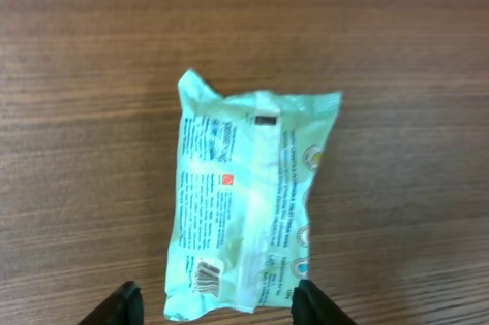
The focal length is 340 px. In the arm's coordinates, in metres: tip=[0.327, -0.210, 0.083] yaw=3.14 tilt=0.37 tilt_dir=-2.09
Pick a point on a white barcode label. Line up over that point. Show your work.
White barcode label: at (209, 265)
Where the gripper would land: (194, 240)
Gap right in the image ≈ 0.006 m
Gap up in the image ≈ -0.011 m
Image right, in the arm's axes = (cos(yaw), sin(yaw)) = (cos(3.14), sin(3.14)) = (-1.000, 0.002)
Image up, in the arm's axes = (-sin(yaw), cos(yaw)) = (-0.002, -1.000)
Move = gap right × image right + gap up × image up = 0.006 × (-1.000, 0.002) + (-0.011) × (-0.002, -1.000) = (-0.006, 0.011) m
Target = tip + move = (0.327, -0.210) + (-0.006, 0.011) = (0.321, -0.199) m
Length of the move = √((-0.006)² + 0.011²) = 0.013 m
Lined up already (within 0.02 m)? 0.013 < 0.02, so yes
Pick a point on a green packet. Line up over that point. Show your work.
Green packet: at (254, 133)
Where the gripper would land: (194, 240)
Gap right in the image ≈ 0.025 m
Gap up in the image ≈ 0.047 m
Image right, in the arm's axes = (cos(yaw), sin(yaw)) = (cos(3.14), sin(3.14)) = (-1.000, 0.002)
Image up, in the arm's axes = (-sin(yaw), cos(yaw)) = (-0.002, -1.000)
Move = gap right × image right + gap up × image up = 0.025 × (-1.000, 0.002) + 0.047 × (-0.002, -1.000) = (-0.025, -0.047) m
Target = tip + move = (0.327, -0.210) + (-0.025, -0.047) = (0.302, -0.257) m
Length of the move = √((-0.025)² + (-0.047)²) = 0.053 m
Lined up already (within 0.02 m)? 0.053 ≥ 0.02, so no
